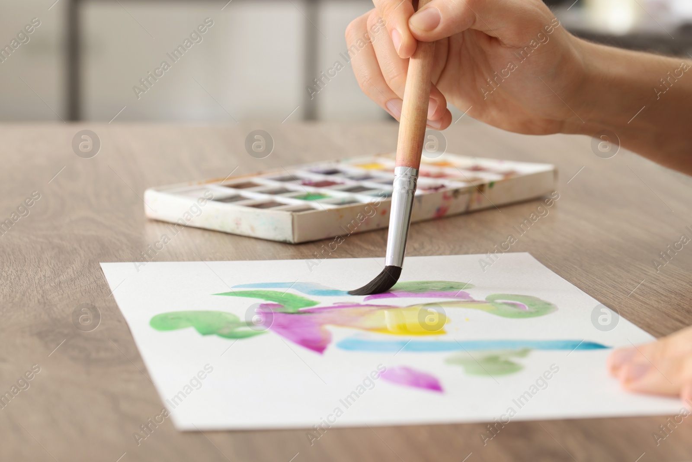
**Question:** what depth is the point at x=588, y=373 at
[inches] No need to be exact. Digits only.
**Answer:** 17

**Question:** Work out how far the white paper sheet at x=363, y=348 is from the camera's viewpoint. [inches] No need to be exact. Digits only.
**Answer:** 18

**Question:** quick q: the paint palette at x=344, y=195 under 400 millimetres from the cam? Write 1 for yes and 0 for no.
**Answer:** 0

